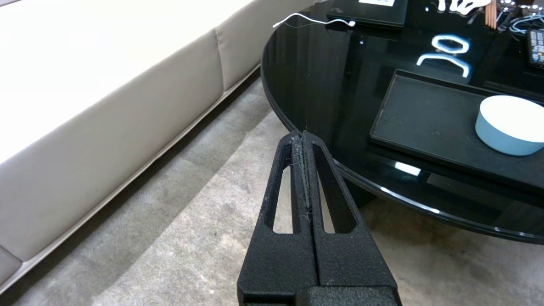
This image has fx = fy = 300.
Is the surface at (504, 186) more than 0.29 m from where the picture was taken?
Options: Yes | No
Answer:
Yes
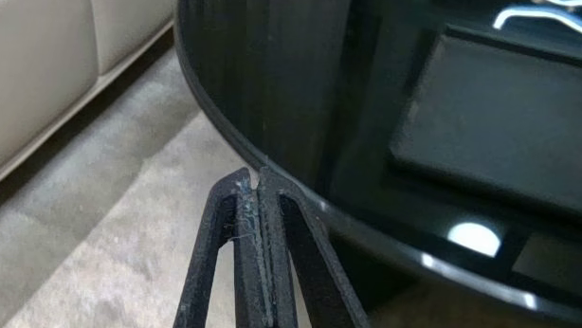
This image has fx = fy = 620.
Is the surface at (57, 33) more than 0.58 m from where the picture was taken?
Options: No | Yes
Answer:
Yes
